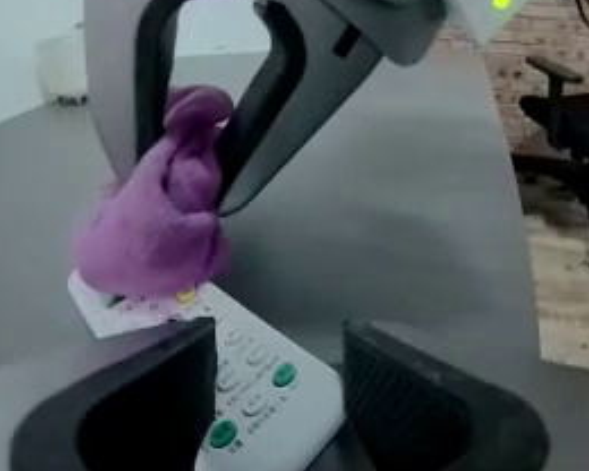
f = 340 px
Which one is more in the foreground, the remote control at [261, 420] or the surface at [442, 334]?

The remote control at [261, 420].

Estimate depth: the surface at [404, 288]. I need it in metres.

About 0.156 metres.

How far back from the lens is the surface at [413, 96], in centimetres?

About 38.0 centimetres.

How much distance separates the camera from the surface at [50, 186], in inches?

About 10.5 inches.

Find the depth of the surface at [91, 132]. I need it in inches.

About 15.1 inches.

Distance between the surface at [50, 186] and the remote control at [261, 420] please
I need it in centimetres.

About 28.6 centimetres.

